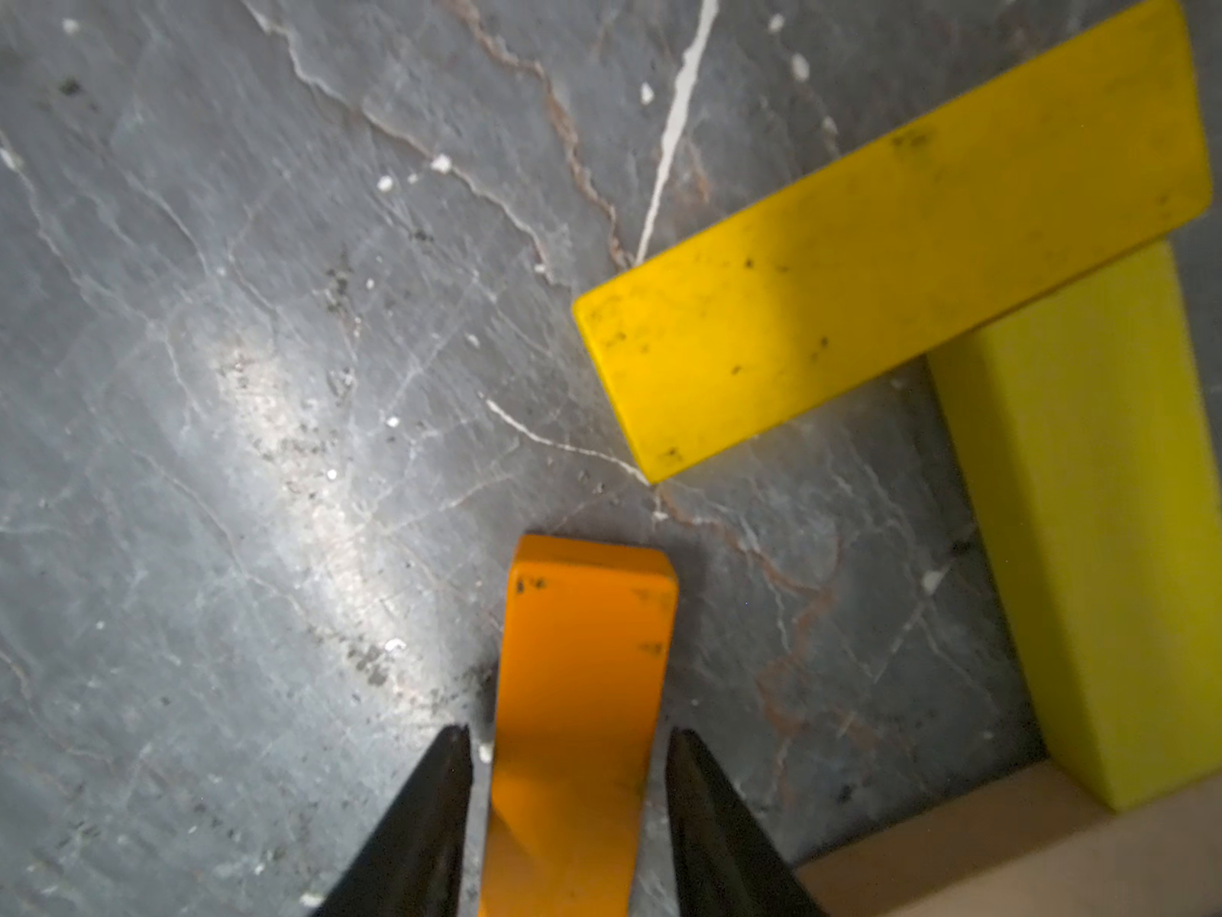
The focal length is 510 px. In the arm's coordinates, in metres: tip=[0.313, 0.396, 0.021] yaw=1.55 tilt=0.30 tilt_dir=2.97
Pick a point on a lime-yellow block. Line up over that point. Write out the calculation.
Lime-yellow block: pixel (1092, 517)
Going straight down, the gripper lands at: (578, 752)
Error right in the image: about 0.082 m
Error up in the image: about 0.044 m
Image right, in the arm's axes = (cos(yaw), sin(yaw)) = (cos(1.55), sin(1.55)) = (0.021, 1.000)
Image up, in the arm's axes = (-sin(yaw), cos(yaw)) = (-1.000, 0.021)
Move = error right * image right + error up * image up = 0.082 * (0.021, 1.000) + 0.044 * (-1.000, 0.021) = (-0.042, 0.083) m
New position = tip + move = (0.313, 0.396) + (-0.042, 0.083) = (0.271, 0.479) m
Distance to move = sqrt((-0.042)^2 + 0.083^2) = 0.093 m
Lined up before moving (within 0.02 m)? 0.093 >= 0.02, so no
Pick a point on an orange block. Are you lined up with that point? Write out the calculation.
Orange block: pixel (584, 652)
Going straight down, the gripper lands at: (578, 752)
Error right in the image: about 0.001 m
Error up in the image: about 0.023 m
Image right, in the arm's axes = (cos(yaw), sin(yaw)) = (cos(1.55), sin(1.55)) = (0.021, 1.000)
Image up, in the arm's axes = (-sin(yaw), cos(yaw)) = (-1.000, 0.021)
Move = error right * image right + error up * image up = 0.001 * (0.021, 1.000) + 0.023 * (-1.000, 0.021) = (-0.023, 0.001) m
New position = tip + move = (0.313, 0.396) + (-0.023, 0.001) = (0.290, 0.397) m
Distance to move = sqrt((-0.023)^2 + 0.001^2) = 0.023 m
Lined up (within 0.02 m)? 0.023 >= 0.02, so no
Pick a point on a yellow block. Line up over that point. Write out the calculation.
Yellow block: pixel (892, 239)
Going straight down, the gripper lands at: (578, 752)
Error right in the image: about 0.043 m
Error up in the image: about 0.082 m
Image right, in the arm's axes = (cos(yaw), sin(yaw)) = (cos(1.55), sin(1.55)) = (0.021, 1.000)
Image up, in the arm's axes = (-sin(yaw), cos(yaw)) = (-1.000, 0.021)
Move = error right * image right + error up * image up = 0.043 * (0.021, 1.000) + 0.082 * (-1.000, 0.021) = (-0.081, 0.045) m
New position = tip + move = (0.313, 0.396) + (-0.081, 0.045) = (0.232, 0.441) m
Distance to move = sqrt((-0.081)^2 + 0.045^2) = 0.093 m
Lined up before moving (within 0.02 m)? 0.093 >= 0.02, so no
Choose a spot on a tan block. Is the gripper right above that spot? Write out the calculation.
Tan block: pixel (1059, 840)
Going straight down, the gripper lands at: (578, 752)
Error right in the image: about 0.087 m
Error up in the image: about -0.013 m
Image right, in the arm's axes = (cos(yaw), sin(yaw)) = (cos(1.55), sin(1.55)) = (0.021, 1.000)
Image up, in the arm's axes = (-sin(yaw), cos(yaw)) = (-1.000, 0.021)
Move = error right * image right + error up * image up = 0.087 * (0.021, 1.000) + (-0.013) * (-1.000, 0.021) = (0.015, 0.087) m
New position = tip + move = (0.313, 0.396) + (0.015, 0.087) = (0.328, 0.483) m
Distance to move = sqrt(0.015^2 + 0.087^2) = 0.088 m
Lined up (within 0.02 m)? 0.088 >= 0.02, so no
